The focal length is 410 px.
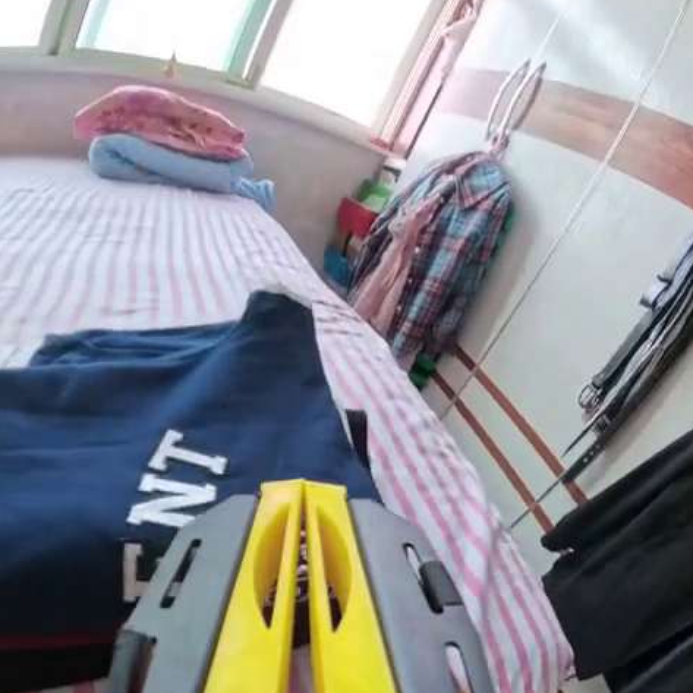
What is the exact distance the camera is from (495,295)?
4.167 feet

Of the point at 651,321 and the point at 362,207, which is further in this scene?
the point at 362,207

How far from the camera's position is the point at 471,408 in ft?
4.22

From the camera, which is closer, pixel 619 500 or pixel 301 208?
pixel 619 500

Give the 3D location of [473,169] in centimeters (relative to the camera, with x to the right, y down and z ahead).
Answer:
(40.1, -58.0, 128.2)

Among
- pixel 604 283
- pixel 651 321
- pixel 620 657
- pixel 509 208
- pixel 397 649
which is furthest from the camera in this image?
pixel 509 208

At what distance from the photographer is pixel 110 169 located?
45.94 inches

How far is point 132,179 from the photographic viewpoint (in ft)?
4.04

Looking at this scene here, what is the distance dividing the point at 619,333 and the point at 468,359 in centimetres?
51.1

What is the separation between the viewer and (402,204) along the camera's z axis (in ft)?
4.92

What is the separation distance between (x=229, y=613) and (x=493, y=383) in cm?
125.9

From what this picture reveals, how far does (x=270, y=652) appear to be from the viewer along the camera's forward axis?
56 mm

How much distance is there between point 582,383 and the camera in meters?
0.97

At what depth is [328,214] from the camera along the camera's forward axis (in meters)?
1.99

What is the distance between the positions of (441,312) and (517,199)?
0.43m

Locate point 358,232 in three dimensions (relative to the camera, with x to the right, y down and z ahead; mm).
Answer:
(56, -503, 1833)

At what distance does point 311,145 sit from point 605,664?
2087mm

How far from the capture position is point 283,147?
5.930 feet

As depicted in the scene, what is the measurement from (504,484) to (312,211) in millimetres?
1459

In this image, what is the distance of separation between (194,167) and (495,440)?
1.29 m

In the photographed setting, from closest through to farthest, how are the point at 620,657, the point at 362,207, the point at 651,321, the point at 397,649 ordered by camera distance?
1. the point at 397,649
2. the point at 620,657
3. the point at 651,321
4. the point at 362,207

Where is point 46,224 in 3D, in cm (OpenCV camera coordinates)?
(-67.0, -34.0, 81.3)

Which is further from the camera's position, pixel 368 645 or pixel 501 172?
pixel 501 172
